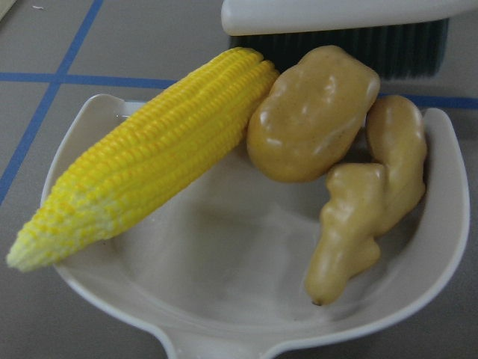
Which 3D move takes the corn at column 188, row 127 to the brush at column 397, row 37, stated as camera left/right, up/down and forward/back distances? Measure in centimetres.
12.6 centimeters to the right, 6.2 centimeters up and 3.6 centimeters forward.

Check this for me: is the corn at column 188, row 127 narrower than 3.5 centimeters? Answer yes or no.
No.

